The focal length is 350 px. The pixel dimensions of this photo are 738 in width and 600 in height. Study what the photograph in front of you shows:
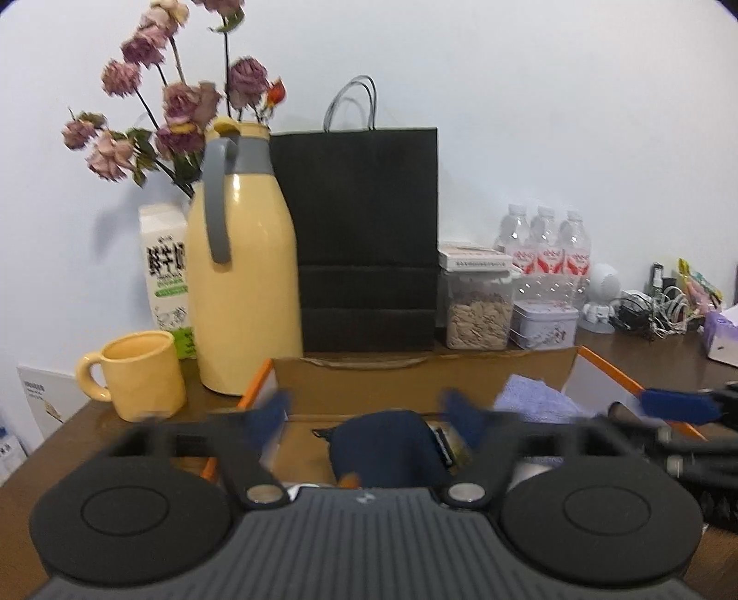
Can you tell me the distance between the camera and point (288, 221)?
1.265 ft

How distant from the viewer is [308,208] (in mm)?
474

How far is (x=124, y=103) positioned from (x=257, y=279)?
582 mm

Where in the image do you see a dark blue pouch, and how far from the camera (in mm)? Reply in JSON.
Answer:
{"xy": [382, 443], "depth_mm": 203}

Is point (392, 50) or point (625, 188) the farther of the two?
point (625, 188)

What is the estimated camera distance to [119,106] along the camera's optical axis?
0.493 metres

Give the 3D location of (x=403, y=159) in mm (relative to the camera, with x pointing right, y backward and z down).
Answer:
(50, -442, -205)

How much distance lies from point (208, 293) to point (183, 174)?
234 millimetres

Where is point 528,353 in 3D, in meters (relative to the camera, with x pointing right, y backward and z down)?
(0.163, -0.318, 0.045)

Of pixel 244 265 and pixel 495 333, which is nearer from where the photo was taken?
pixel 244 265

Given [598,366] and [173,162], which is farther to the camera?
[173,162]

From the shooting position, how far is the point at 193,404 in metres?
0.349

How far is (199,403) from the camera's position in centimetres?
35.3

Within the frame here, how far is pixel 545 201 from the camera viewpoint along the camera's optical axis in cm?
56.3

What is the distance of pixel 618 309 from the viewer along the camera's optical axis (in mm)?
574

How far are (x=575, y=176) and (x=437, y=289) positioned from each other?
0.389 m

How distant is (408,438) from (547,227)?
1.701 ft

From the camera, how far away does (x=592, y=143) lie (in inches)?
20.63
